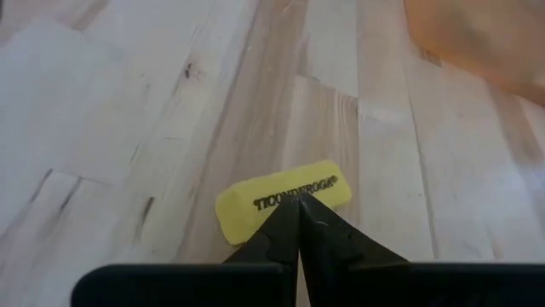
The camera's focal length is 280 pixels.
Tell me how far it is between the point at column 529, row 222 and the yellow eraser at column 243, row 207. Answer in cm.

19.4 cm

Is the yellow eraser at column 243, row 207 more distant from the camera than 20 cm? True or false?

false

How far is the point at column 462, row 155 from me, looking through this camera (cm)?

19.0 cm

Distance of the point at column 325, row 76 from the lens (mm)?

182 mm

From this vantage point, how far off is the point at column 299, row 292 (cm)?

11.2 cm

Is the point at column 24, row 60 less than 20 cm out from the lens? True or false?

true

